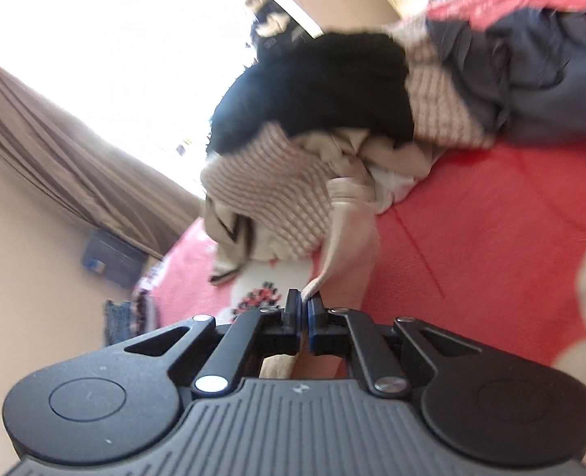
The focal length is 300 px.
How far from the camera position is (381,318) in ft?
0.79

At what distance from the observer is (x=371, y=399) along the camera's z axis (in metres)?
0.06

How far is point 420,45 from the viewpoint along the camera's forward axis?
298 millimetres

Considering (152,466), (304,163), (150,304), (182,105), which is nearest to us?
(152,466)

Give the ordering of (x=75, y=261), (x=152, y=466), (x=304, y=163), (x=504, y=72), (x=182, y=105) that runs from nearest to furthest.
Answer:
(x=152, y=466) → (x=504, y=72) → (x=304, y=163) → (x=75, y=261) → (x=182, y=105)

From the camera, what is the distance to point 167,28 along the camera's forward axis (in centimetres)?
172.9

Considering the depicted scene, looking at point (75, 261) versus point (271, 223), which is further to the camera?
point (75, 261)

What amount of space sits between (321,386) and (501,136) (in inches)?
11.48

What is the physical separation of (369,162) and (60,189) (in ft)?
6.32

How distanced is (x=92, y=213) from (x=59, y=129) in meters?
0.56

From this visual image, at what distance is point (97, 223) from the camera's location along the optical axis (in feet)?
5.25

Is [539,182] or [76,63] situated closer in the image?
[539,182]

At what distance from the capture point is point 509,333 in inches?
5.97

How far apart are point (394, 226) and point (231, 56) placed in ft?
7.38

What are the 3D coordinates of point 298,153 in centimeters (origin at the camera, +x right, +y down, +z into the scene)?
(0.7, -10.0, 34.7)

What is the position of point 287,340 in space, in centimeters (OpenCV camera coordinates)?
(-0.2, 3.1, 8.9)

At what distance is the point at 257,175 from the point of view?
14.98 inches

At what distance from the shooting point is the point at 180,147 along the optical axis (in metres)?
2.06

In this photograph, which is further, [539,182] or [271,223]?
[271,223]

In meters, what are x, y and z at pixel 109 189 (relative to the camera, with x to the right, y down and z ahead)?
(-1.107, -0.287, 1.573)

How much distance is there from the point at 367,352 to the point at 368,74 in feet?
0.94

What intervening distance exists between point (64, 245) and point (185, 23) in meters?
1.78

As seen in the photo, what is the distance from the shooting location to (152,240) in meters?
1.77
